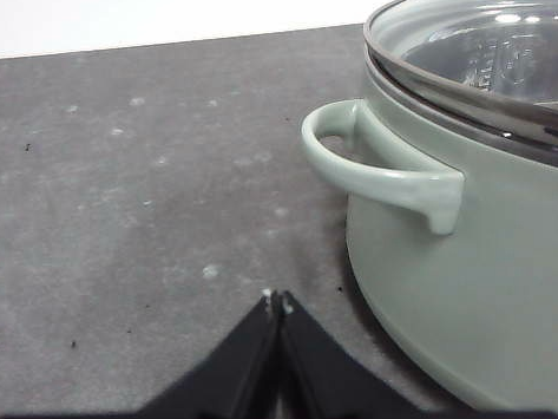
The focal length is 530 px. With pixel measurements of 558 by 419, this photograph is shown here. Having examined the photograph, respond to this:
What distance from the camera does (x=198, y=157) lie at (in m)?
0.45

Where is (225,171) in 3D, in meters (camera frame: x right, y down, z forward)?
(-0.043, -0.030, 0.428)

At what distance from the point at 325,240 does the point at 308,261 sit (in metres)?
0.02

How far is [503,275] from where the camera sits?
0.590 feet

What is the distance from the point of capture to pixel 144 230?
367 mm

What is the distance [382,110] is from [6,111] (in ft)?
1.56

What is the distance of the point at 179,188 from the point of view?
41.1 centimetres

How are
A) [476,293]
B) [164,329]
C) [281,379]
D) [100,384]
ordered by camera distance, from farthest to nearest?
1. [164,329]
2. [100,384]
3. [476,293]
4. [281,379]

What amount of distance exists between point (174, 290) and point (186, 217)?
7.5cm

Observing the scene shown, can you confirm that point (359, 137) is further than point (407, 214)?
Yes

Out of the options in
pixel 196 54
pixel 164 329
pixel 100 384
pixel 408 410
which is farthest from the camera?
pixel 196 54

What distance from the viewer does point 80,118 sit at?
53.0 cm

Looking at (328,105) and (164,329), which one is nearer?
(328,105)

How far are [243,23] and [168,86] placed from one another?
19.9 cm

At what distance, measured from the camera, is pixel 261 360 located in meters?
0.10

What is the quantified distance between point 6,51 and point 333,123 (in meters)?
0.63

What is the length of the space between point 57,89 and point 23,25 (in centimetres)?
15.2

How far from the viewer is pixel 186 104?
545mm

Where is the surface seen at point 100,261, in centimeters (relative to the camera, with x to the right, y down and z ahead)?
(-11.3, 3.3, 34.2)

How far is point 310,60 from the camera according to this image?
63.4 centimetres

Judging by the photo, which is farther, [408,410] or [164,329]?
[164,329]

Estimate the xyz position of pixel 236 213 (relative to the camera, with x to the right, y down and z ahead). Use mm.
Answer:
(-30, 2, 380)

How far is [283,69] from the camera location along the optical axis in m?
0.62
